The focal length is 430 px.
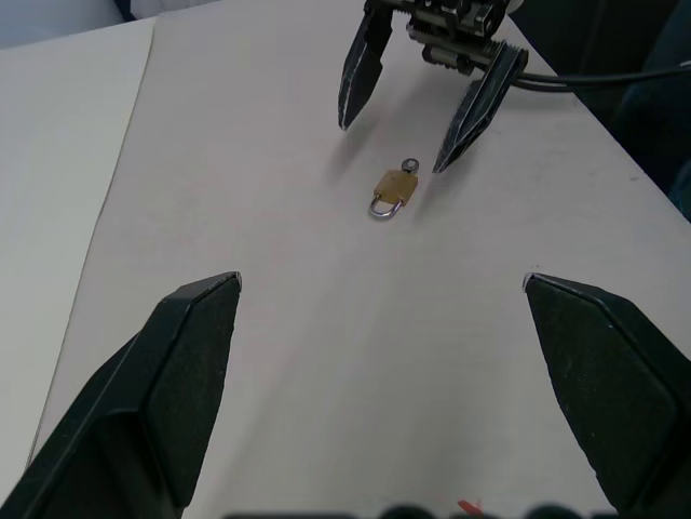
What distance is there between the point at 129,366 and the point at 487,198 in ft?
0.78

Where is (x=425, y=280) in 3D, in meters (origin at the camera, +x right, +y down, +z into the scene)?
(0.044, 0.011, 0.232)

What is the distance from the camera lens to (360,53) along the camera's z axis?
257 mm

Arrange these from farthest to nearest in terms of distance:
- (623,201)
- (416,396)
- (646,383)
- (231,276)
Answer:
(623,201)
(416,396)
(231,276)
(646,383)

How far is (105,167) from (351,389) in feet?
0.99

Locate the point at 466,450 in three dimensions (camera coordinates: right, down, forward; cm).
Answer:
(4.9, 7.7, 17.1)

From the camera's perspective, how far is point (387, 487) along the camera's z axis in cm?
17.0

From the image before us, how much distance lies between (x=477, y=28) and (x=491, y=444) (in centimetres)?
20.5

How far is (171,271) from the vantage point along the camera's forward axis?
267 millimetres

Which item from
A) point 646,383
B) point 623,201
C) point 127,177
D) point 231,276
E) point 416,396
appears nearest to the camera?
point 646,383

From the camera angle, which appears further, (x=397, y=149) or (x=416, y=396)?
(x=397, y=149)

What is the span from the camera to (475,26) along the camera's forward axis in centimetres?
22.4

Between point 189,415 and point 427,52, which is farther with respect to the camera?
point 427,52

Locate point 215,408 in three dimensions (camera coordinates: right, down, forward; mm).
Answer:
(-26, 29, 84)

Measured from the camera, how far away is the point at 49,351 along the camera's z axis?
247mm

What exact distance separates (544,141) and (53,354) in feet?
1.10

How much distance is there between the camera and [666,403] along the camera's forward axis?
0.196 ft

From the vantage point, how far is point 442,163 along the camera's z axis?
233 millimetres

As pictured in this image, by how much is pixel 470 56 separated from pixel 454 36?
0.01m

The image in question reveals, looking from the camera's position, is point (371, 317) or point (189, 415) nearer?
point (189, 415)

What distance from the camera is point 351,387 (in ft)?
0.65

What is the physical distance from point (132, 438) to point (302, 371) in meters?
0.15

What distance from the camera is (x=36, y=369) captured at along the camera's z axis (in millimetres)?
241
